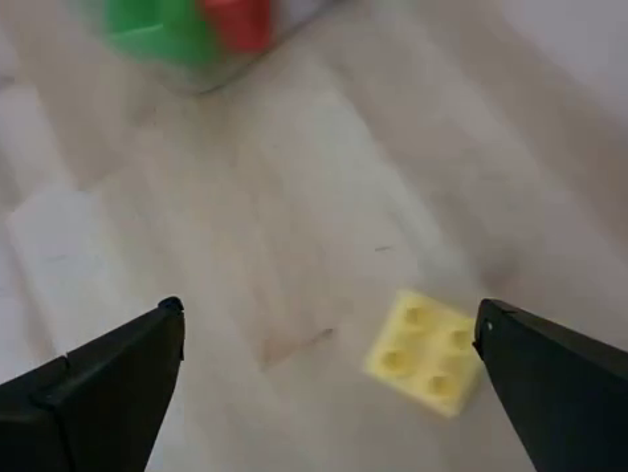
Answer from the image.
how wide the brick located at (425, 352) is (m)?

about 0.039 m

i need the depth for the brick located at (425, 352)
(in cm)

about 15.3 cm

